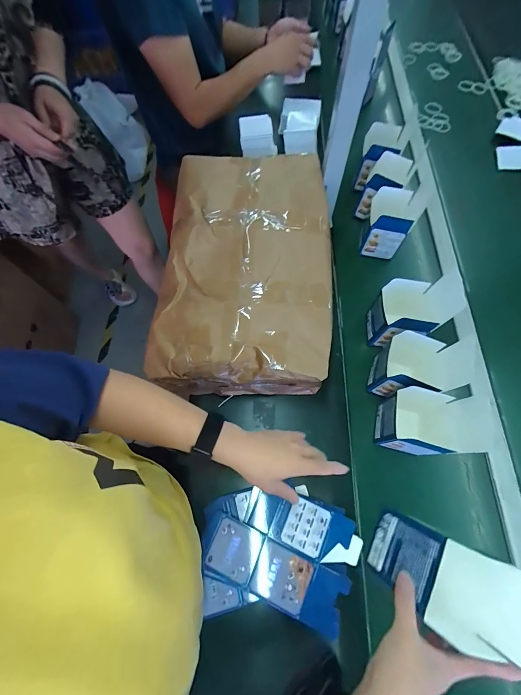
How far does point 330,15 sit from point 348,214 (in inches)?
33.68

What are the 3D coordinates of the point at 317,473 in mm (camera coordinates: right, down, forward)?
(71, 157, 376)

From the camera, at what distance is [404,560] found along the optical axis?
34.8 cm

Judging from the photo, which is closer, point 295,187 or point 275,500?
point 275,500

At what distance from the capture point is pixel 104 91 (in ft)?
5.26

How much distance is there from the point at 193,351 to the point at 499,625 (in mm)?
501

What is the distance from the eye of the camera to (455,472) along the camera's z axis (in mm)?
558

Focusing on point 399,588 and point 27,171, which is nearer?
point 399,588

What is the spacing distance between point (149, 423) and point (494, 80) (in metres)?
1.31

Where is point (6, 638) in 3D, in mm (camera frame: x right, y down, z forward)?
(-123, 141, 145)

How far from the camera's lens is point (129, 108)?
1681 mm

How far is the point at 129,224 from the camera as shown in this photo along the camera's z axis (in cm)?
98.9

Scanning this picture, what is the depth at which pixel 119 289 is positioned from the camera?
4.695ft

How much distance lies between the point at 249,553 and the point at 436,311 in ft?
1.75

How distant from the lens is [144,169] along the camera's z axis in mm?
1850

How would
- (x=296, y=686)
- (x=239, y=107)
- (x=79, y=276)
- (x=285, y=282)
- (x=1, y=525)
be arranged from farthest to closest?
1. (x=79, y=276)
2. (x=239, y=107)
3. (x=285, y=282)
4. (x=296, y=686)
5. (x=1, y=525)

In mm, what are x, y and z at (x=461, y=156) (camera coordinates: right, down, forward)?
(574, -545, 858)

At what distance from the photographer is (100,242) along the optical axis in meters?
1.25

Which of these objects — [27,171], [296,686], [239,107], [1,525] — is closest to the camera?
[1,525]

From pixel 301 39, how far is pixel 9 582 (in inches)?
40.33

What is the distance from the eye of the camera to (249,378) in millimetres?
533

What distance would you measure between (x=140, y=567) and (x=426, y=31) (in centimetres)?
167.8
